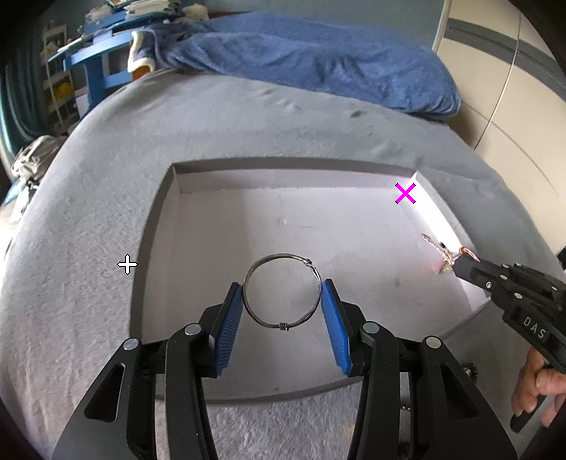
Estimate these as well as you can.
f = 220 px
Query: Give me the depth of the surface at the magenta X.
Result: about 25.3 cm
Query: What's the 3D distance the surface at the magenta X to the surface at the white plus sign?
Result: about 31.9 cm
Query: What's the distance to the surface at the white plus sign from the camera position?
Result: about 14.4 cm
